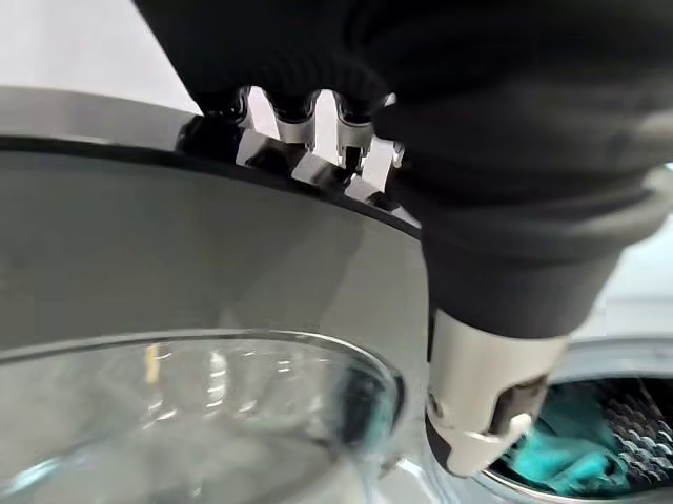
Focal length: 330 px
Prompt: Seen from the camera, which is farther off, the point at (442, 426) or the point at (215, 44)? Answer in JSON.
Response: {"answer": "point at (442, 426)"}

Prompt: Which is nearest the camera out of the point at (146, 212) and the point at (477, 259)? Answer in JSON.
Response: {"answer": "point at (477, 259)"}

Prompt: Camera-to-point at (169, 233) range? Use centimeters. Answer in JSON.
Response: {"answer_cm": 8.9}

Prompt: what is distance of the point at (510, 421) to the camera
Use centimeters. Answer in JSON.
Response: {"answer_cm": 9.9}

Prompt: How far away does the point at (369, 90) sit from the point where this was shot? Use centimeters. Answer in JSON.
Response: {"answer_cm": 8.6}

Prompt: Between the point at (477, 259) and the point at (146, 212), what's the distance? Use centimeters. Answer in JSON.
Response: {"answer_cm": 8.1}

